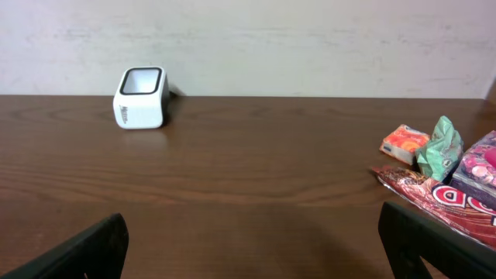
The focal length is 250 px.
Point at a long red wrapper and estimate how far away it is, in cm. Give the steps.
Location: (439, 200)
Endpoints: (431, 214), (448, 186)
Span in the image = sqrt((448 - 431)^2 + (214 - 186)^2) = 33 px
True span: about 4.0 cm
Depth = focal length * true span / span in the image = 250 * 4.0 / 33 = 30.3 cm
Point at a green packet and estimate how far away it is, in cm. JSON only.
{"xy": [439, 154], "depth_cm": 33.4}
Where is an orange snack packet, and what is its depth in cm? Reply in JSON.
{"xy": [405, 139], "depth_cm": 39.4}
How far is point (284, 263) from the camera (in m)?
0.255
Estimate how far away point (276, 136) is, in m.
0.459
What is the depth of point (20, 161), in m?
0.400
